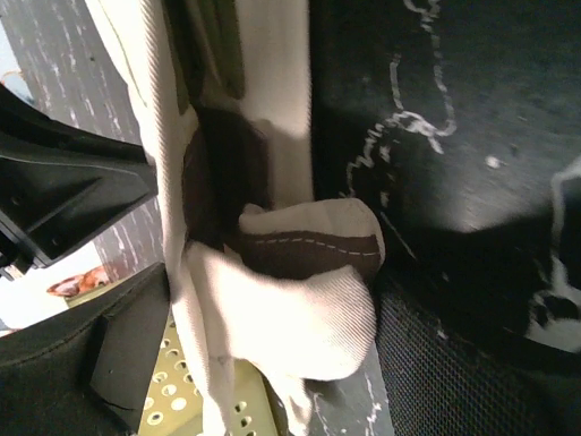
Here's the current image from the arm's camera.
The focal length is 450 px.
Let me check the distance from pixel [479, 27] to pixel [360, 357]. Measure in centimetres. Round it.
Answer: roughly 9 cm
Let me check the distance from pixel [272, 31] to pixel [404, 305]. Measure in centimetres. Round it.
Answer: roughly 8 cm
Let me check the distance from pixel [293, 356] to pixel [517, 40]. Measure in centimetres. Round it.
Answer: roughly 10 cm
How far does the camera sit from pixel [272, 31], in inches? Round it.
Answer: Depth: 5 in.
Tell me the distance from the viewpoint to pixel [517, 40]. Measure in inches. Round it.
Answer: Pixel [517, 40] sits about 3 in away.
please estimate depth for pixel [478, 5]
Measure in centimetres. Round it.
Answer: Pixel [478, 5] sits about 9 cm away.
